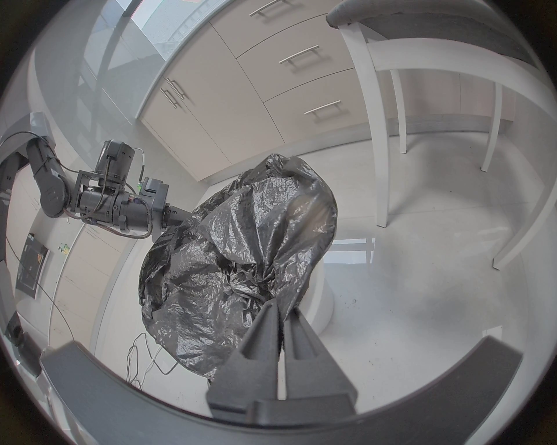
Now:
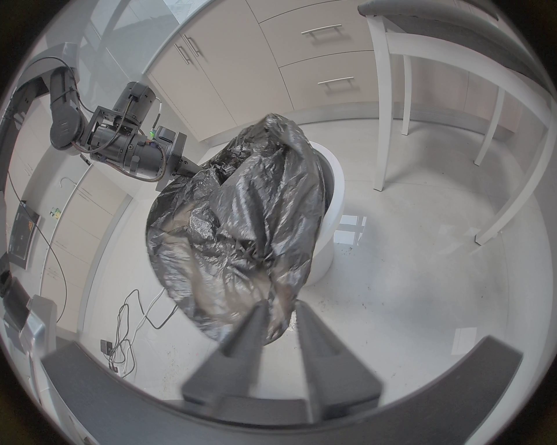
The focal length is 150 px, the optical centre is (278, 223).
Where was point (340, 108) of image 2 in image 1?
[332, 135]
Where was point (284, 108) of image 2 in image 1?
[275, 143]
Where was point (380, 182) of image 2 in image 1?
[383, 216]
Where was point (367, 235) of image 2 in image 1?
[373, 283]
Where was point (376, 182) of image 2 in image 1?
[379, 217]
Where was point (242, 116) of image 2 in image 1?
[235, 155]
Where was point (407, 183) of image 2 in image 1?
[413, 212]
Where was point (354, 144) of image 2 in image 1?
[350, 173]
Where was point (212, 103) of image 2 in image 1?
[205, 145]
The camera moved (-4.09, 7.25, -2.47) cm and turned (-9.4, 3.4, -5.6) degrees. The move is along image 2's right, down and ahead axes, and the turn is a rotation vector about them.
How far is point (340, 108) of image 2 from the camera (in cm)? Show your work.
Same point in image 1: (332, 135)
Lens distortion: too large to triangulate
Depth ≈ 59.8 cm
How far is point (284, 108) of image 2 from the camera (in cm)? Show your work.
Same point in image 1: (275, 143)
Lens distortion: too large to triangulate
Depth ≈ 65.0 cm
